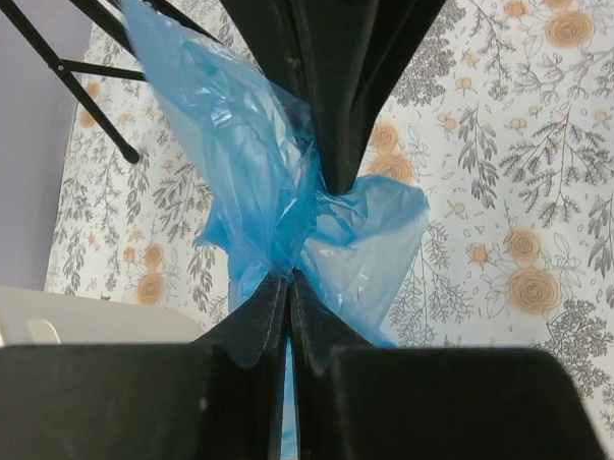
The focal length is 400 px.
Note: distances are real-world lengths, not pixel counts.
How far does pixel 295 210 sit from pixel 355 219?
0.127 feet

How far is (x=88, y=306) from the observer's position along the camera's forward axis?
31.4 centimetres

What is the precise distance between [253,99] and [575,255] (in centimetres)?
34.9

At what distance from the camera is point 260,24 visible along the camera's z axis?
9.2 cm

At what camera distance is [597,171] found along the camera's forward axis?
0.363 m

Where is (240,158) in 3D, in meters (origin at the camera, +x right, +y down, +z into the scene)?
(-0.021, -0.023, 0.125)

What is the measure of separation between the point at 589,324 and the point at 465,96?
9.46 inches

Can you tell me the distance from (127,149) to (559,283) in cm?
50.1

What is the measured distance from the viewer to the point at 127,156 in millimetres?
514

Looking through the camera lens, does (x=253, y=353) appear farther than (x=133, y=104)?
No

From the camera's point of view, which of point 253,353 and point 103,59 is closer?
point 253,353

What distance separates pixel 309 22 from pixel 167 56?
5.7 cm

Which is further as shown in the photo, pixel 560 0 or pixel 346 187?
pixel 560 0

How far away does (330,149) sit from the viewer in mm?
121

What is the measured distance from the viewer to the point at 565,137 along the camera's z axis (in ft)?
1.237

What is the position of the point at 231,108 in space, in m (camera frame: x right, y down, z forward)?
(-0.023, -0.038, 0.123)

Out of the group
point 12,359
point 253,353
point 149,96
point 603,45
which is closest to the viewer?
point 12,359

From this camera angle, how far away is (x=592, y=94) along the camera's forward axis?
0.378 meters

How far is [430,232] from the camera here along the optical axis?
1.298 ft

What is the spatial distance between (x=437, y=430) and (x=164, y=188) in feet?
1.699

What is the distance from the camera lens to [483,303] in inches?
14.50

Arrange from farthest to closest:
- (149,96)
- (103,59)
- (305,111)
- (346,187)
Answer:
(103,59)
(149,96)
(346,187)
(305,111)

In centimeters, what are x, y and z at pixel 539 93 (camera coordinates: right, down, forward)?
(22.6, -13.3, 39.2)
